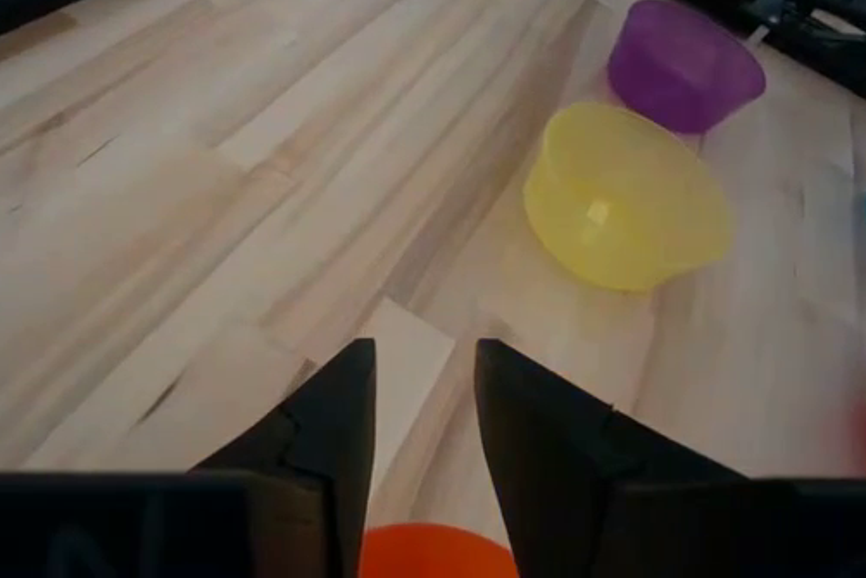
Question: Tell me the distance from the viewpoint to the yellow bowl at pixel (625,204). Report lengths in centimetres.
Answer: 36.2 cm

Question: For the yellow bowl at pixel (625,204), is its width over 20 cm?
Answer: no

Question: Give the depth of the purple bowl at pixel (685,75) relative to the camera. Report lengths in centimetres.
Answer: 41.3 cm

